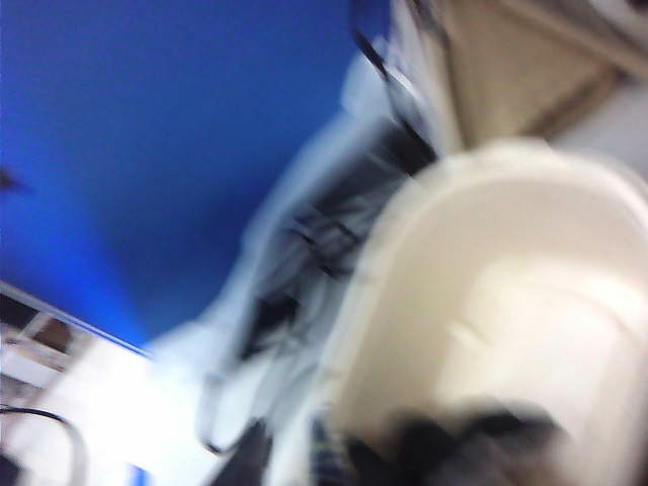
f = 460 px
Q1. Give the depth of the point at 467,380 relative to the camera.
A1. That's 0.187m.

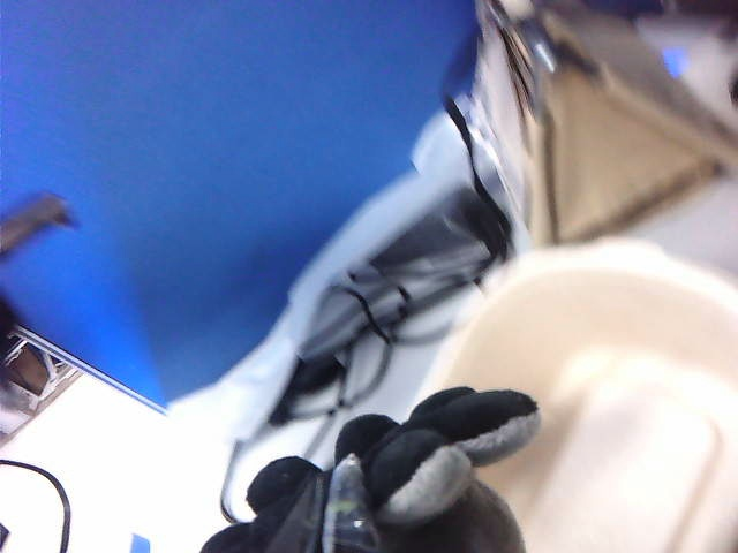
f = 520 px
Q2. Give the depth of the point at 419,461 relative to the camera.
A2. That's 0.089m.

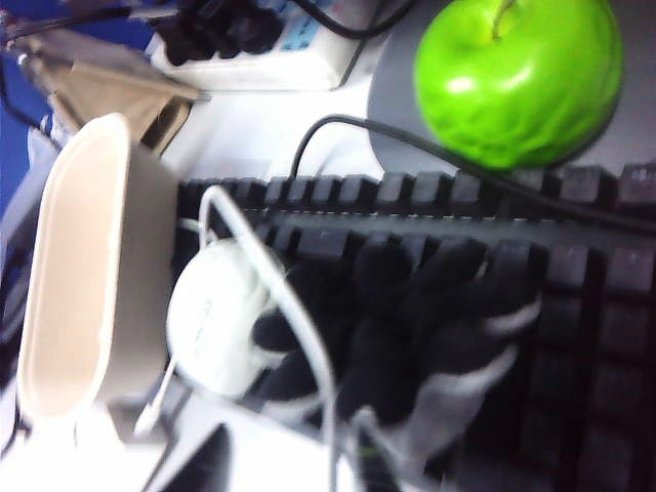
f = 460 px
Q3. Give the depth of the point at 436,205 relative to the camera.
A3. That's 0.205m.

